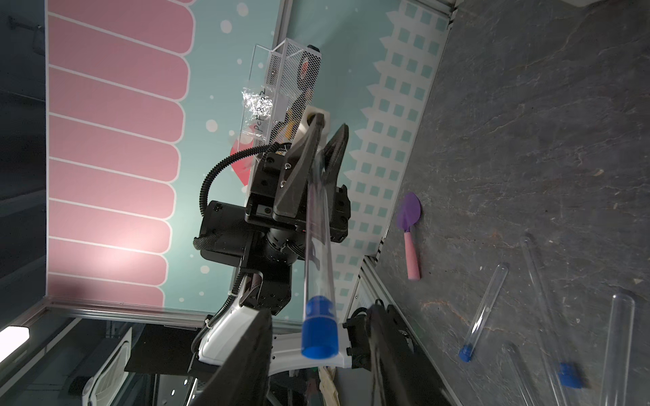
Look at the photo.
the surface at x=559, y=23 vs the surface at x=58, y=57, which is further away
Measured from the camera, the farther of the surface at x=559, y=23 and the surface at x=58, y=57 is the surface at x=58, y=57.
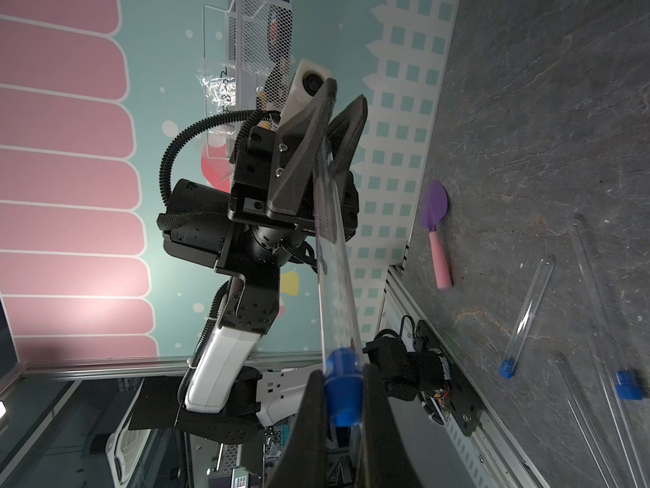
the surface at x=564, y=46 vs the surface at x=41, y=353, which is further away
Measured from the camera, the farther of the surface at x=564, y=46 and the surface at x=41, y=353 is the surface at x=41, y=353.
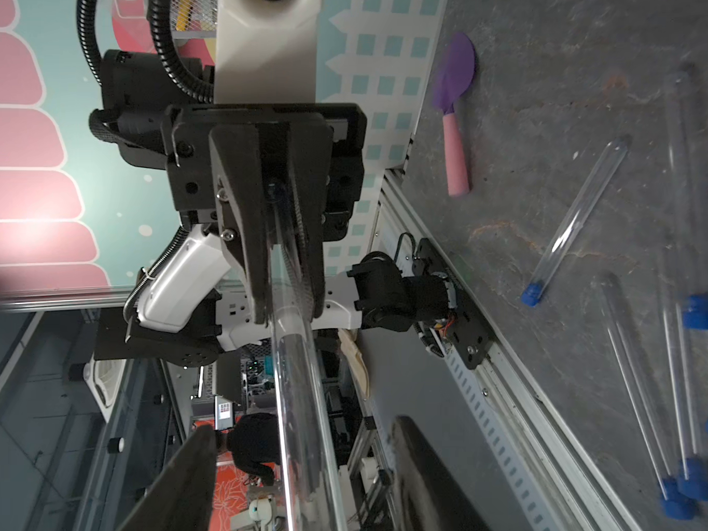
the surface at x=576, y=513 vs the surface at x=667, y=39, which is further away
Measured from the camera, the farther of the surface at x=576, y=513 and the surface at x=667, y=39 is the surface at x=576, y=513.
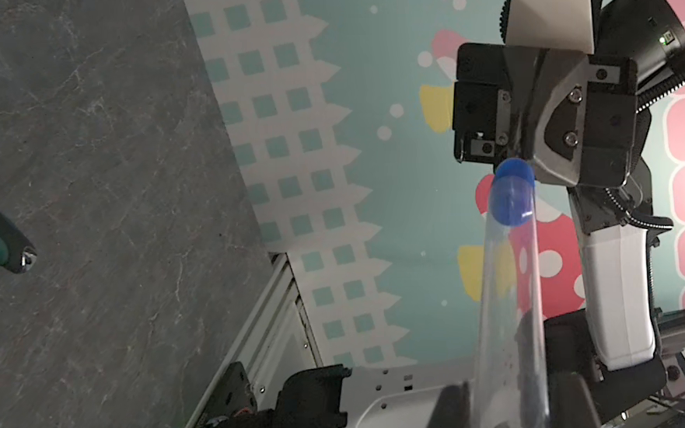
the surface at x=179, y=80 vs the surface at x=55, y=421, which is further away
Measured from the camera, the farther of the surface at x=179, y=80 and the surface at x=55, y=421 is the surface at x=179, y=80.
